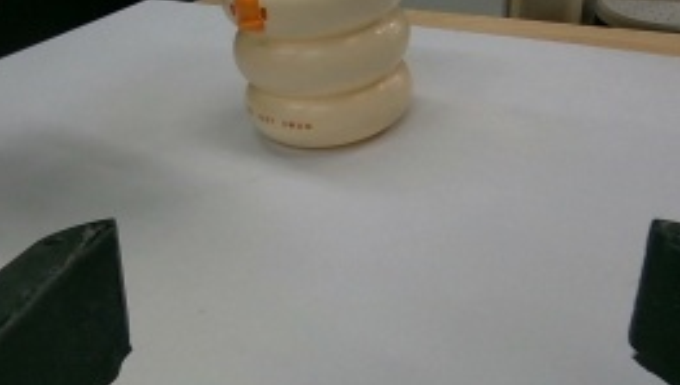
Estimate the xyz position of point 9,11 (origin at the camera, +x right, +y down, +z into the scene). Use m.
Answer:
(-0.775, -0.424, 1.299)

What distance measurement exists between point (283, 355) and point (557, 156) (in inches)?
6.97

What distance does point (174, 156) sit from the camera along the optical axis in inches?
13.56

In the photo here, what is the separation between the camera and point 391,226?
0.262 m

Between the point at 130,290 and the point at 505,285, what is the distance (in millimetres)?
160

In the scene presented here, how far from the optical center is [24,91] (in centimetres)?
47.2

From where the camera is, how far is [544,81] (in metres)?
0.365

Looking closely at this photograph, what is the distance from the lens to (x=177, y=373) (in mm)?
205

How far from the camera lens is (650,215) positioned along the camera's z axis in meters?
0.246

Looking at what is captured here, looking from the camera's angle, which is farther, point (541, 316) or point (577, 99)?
point (577, 99)

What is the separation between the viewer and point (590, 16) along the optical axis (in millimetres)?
1876

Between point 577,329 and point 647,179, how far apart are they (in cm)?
10.5

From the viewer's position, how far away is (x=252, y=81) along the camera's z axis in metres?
0.317

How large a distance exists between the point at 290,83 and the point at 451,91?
4.84 inches

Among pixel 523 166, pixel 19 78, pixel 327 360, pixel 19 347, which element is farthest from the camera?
pixel 19 78

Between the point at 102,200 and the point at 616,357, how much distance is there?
0.262 meters

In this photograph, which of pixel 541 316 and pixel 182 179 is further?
pixel 182 179

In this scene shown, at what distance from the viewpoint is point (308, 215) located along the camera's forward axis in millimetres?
277

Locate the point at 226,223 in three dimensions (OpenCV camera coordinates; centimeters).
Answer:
(-5.7, 1.6, 28.0)

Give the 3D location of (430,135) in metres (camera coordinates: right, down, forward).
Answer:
(0.052, -0.033, 0.326)

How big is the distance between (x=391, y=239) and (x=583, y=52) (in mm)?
233

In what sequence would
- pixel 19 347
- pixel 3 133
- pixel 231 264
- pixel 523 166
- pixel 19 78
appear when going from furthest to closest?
pixel 19 78
pixel 3 133
pixel 523 166
pixel 231 264
pixel 19 347

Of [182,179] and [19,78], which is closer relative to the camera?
[182,179]
